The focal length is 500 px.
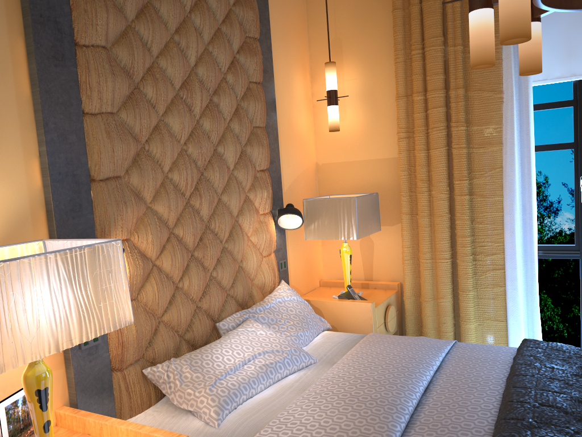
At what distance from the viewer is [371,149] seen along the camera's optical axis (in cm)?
408

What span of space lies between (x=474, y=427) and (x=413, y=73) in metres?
2.53

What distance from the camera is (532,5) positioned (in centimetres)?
203

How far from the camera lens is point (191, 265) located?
278cm

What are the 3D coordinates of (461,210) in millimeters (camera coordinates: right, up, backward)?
(1216, 135, -3599)

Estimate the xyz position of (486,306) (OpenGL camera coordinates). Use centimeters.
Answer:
(142, -57, -367)

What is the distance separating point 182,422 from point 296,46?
299 centimetres

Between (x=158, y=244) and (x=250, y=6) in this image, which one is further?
(x=250, y=6)

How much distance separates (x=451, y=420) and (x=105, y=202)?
1.75 metres

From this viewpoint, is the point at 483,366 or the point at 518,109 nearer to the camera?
the point at 483,366

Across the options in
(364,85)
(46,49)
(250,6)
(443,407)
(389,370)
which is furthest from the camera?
(364,85)

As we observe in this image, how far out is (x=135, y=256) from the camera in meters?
2.40

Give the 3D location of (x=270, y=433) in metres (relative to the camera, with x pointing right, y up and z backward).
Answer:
(-0.09, -0.84, -2.07)

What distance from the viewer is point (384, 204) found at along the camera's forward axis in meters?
4.09

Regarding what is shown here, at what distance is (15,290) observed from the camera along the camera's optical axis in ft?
4.51

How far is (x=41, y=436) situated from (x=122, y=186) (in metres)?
1.12

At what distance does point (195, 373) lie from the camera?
2423mm

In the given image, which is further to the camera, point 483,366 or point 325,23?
point 325,23

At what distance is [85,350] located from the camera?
219 cm

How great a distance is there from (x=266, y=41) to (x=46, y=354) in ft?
8.98

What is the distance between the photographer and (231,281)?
3079 mm

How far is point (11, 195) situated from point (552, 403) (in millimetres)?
2307

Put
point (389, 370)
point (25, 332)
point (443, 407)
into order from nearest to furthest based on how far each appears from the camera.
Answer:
point (25, 332), point (443, 407), point (389, 370)
